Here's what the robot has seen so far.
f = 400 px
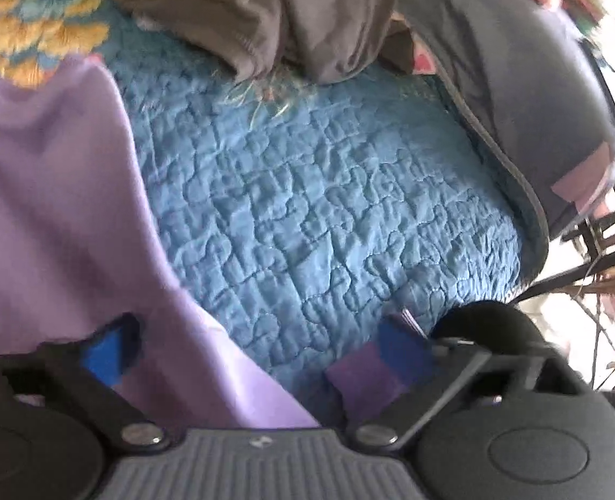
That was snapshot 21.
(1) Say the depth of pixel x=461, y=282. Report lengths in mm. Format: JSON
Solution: {"answer_mm": 343}
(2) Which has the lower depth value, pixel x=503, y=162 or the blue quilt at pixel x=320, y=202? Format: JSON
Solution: {"answer": "blue quilt at pixel x=320, y=202"}
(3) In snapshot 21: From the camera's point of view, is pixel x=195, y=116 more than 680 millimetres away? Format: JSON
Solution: {"answer": false}
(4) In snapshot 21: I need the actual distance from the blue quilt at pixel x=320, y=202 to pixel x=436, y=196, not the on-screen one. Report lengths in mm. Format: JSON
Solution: {"answer_mm": 128}
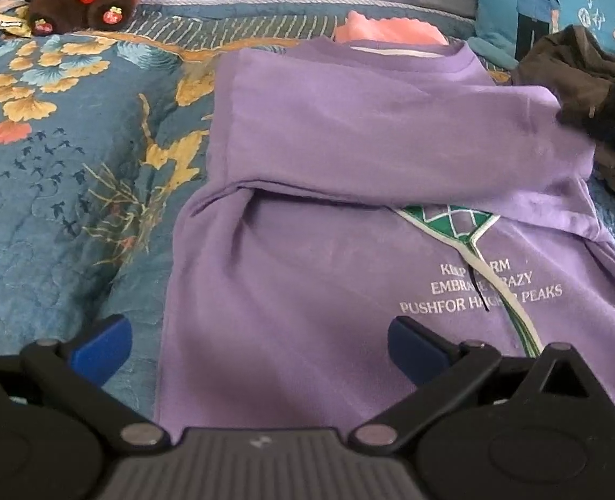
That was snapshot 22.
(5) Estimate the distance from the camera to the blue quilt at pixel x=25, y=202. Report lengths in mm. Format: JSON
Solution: {"answer_mm": 263}
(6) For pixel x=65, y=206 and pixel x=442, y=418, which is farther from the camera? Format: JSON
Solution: {"answer": "pixel x=65, y=206"}
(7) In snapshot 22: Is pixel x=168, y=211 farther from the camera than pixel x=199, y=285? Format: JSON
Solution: {"answer": true}
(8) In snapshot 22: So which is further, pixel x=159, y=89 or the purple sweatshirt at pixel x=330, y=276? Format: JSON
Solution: {"answer": "pixel x=159, y=89"}
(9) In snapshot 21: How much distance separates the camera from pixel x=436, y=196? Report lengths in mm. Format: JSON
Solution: {"answer_mm": 368}
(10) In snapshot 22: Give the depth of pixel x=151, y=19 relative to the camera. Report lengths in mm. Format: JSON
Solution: {"answer_mm": 516}
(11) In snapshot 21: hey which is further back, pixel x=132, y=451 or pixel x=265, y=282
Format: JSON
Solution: {"answer": "pixel x=265, y=282"}
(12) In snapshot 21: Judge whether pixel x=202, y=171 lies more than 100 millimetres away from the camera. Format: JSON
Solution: {"answer": true}
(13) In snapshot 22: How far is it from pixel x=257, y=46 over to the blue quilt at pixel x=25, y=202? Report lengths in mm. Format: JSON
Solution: {"answer_mm": 342}
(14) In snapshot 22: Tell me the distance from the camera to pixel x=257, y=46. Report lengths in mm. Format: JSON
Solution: {"answer_mm": 462}
